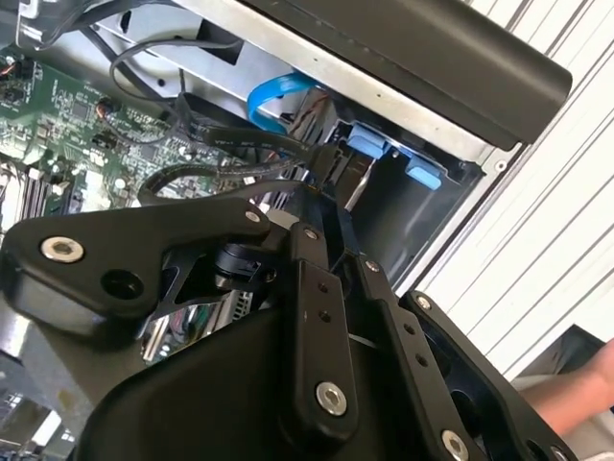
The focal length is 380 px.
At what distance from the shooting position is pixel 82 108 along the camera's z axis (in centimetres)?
30.1

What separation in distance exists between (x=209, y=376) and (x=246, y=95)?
0.593 ft

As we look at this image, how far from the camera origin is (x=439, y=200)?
19.7 centimetres

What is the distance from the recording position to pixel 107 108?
287 millimetres

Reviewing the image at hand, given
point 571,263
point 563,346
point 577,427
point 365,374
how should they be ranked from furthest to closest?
1. point 563,346
2. point 577,427
3. point 571,263
4. point 365,374

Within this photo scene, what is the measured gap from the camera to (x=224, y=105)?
30.3 centimetres

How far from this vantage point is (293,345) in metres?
0.073

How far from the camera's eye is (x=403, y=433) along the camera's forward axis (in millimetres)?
71

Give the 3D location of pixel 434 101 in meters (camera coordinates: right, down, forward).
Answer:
(0.051, -0.050, 0.150)

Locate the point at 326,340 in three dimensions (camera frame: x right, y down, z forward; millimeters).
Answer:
(4, 23, 77)

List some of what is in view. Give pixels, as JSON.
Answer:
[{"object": "light blue wire", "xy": [257, 97]}, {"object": "black disk wire", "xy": [259, 143]}]

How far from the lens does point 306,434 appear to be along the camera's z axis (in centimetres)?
6.0

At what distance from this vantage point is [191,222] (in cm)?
9.6

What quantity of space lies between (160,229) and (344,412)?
0.056 meters

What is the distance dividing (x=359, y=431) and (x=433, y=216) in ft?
0.480

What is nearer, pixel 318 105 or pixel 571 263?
pixel 318 105

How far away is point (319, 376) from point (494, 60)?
13.8cm

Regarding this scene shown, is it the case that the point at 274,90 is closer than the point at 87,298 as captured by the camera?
No
